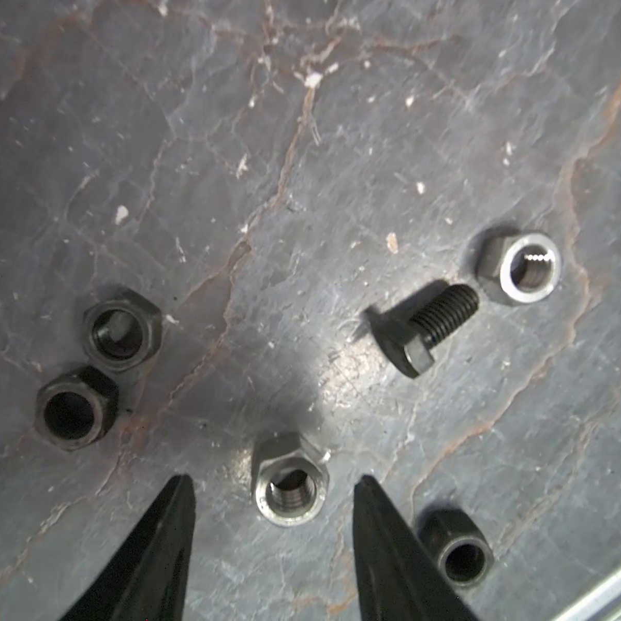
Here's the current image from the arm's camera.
Operator: To keep a tool well away from the black screw located at (420, 327), on which side of the silver nut located at (287, 487) should it wait, left or right in the image? Format: JSON
Robot: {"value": "left"}
Operator: Measuring horizontal pixel position from the image's left edge, is the silver nut located at (287, 487) nearer to that edge than the black screw located at (420, 327)? Format: JSON
Robot: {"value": "yes"}
